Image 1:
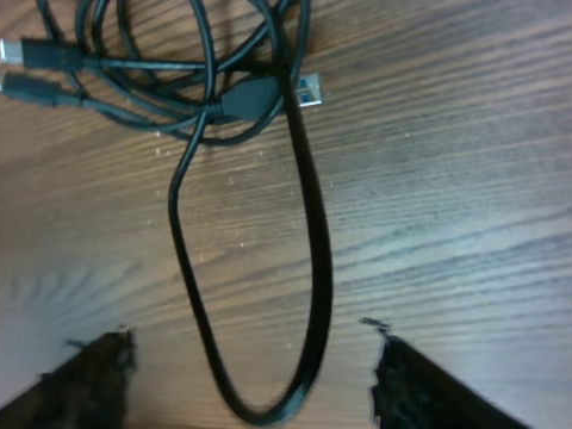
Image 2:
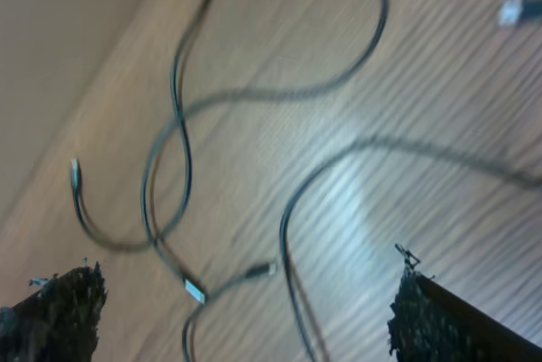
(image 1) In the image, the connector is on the left.
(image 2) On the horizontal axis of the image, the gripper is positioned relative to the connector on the left.
